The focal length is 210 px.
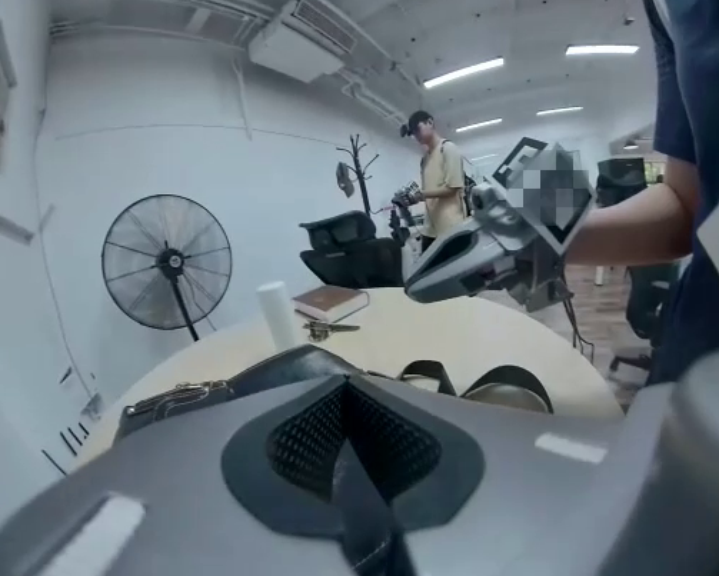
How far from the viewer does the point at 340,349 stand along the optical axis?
45.8 cm

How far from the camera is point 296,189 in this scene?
1.997 m

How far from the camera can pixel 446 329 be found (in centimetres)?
44.5

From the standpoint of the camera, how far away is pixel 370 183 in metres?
3.081

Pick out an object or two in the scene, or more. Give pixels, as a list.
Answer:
- standing person (438, 193)

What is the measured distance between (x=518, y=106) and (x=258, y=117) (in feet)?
16.796

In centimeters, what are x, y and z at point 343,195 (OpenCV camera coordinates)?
(-19.0, -117.7, 257.2)

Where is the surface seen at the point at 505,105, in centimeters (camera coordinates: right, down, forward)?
(318.1, -377.1, 318.7)

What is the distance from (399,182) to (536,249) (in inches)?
171.33

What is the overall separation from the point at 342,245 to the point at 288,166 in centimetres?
161.2

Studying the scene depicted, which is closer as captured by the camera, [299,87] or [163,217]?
[163,217]

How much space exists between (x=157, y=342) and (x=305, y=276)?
1359 mm

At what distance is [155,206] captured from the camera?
837mm

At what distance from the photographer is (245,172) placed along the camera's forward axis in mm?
1549

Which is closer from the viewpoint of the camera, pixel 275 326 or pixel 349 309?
pixel 275 326

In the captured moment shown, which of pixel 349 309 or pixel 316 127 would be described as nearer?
pixel 349 309

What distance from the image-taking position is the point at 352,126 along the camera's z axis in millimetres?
2798

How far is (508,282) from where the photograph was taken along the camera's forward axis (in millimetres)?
192
